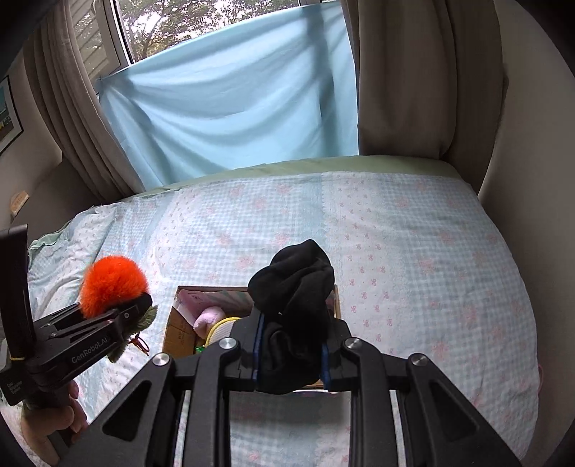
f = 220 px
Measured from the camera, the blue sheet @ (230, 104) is 32.0 in away.
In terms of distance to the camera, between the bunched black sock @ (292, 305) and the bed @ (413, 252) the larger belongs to the bed.
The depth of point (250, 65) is 26.2 in.
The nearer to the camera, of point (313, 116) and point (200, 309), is point (200, 309).
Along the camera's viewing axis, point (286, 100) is 31.2 in out.
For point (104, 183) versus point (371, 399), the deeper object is point (104, 183).
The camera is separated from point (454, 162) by 25.7 in.
